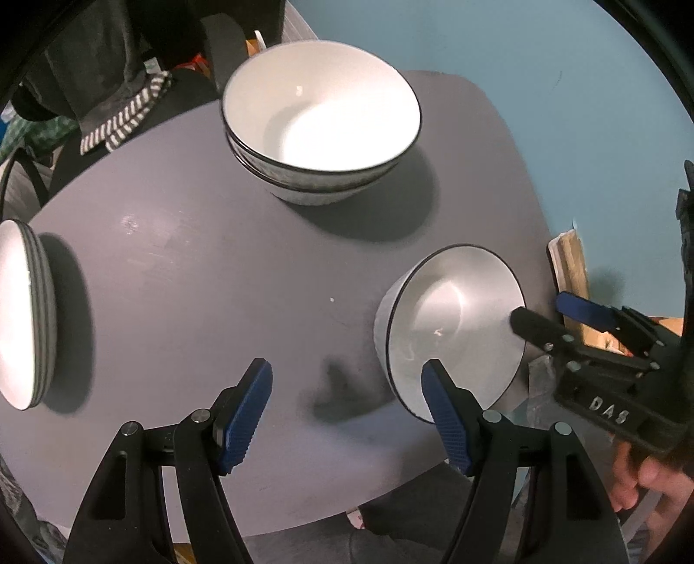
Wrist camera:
Question: Compute the depth of the grey table located at (195, 269) in camera coordinates. (in cm) Return JSON.
Answer: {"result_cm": 16.4}

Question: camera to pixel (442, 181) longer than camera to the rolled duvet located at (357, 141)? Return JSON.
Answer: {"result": null}

Question: distance camera pixel (251, 420)
(in cm) Return JSON.
Answer: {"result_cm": 8.3}

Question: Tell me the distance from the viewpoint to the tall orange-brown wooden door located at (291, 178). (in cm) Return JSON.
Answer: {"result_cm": null}

Question: depth from camera for pixel (475, 324)
(in cm) Return JSON.
Answer: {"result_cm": 18.5}

